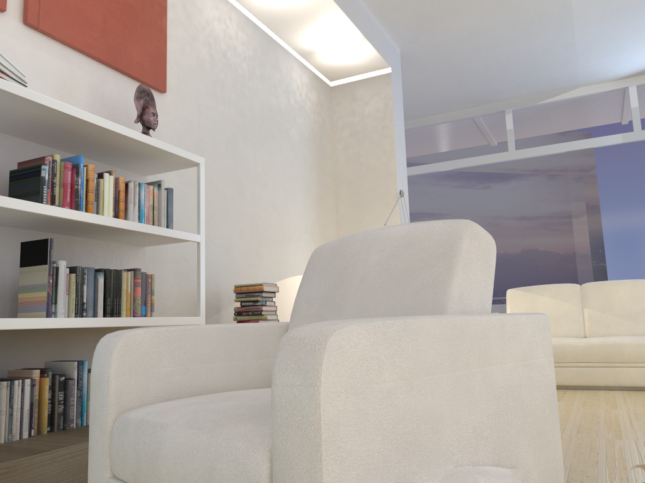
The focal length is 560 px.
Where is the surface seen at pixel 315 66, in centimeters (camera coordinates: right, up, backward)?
(-8, 183, -585)

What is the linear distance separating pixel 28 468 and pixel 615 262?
7.04 meters

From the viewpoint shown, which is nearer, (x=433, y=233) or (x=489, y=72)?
(x=433, y=233)

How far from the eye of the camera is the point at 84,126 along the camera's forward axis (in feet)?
8.53

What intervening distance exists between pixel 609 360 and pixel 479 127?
17.1 ft

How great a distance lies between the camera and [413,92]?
7456mm

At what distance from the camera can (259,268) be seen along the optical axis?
4.56 meters

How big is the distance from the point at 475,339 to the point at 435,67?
240 inches

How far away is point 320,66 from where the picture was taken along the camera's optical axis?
19.2ft

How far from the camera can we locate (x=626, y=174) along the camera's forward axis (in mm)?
7139

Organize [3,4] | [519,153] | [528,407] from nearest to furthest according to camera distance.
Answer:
1. [528,407]
2. [3,4]
3. [519,153]

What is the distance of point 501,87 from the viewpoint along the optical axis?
7.37m

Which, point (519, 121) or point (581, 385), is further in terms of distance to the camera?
point (519, 121)

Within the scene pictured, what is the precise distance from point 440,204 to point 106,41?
10.4 metres

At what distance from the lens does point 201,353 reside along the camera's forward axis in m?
1.61

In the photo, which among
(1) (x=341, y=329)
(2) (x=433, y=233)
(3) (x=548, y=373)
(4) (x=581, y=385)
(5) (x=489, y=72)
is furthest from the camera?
(5) (x=489, y=72)

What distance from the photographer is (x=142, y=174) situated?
3435mm

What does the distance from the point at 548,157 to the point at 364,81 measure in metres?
9.81

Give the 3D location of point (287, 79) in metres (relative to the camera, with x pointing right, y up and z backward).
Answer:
(-0.33, 1.54, -5.31)

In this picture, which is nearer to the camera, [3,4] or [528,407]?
[528,407]

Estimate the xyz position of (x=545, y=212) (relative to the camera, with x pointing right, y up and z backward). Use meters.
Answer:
(5.38, 0.71, -13.50)

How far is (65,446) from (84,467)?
116 mm

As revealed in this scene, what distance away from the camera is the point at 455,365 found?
3.65 ft
